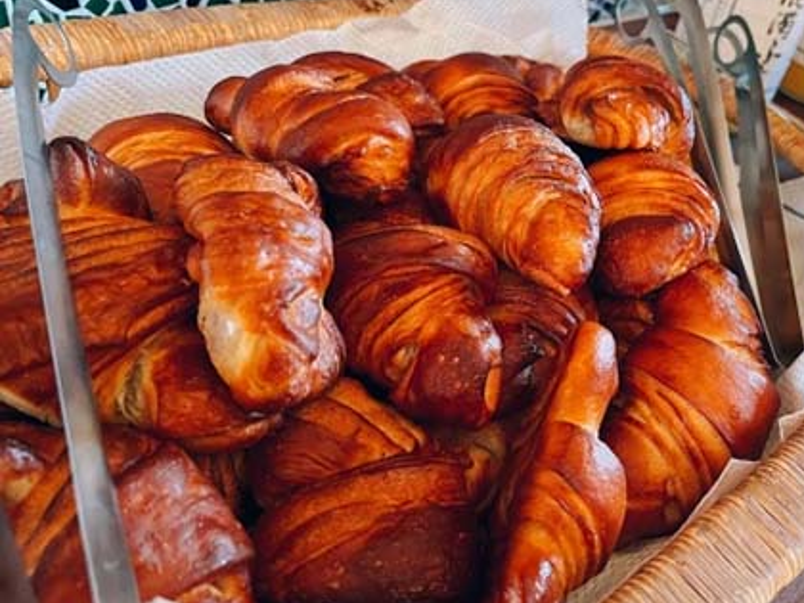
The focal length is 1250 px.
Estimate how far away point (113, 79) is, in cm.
54.9
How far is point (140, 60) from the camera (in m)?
0.562
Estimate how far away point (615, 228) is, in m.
0.496
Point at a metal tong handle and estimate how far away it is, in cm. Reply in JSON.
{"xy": [699, 148], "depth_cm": 57.5}
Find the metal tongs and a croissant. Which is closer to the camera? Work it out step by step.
Metal tongs: pixel (718, 159), depth ≈ 58.7 cm
Croissant: pixel (690, 399), depth ≈ 46.6 cm
Compare the depths: 46.6 < 58.7
Answer: croissant
